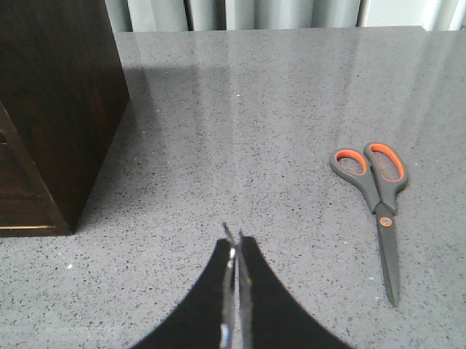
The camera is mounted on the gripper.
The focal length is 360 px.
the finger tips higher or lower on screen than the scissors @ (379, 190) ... Lower.
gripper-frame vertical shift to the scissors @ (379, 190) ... 0.081 m down.
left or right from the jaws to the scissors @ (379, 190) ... Right.
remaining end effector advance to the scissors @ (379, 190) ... 0.233 m.
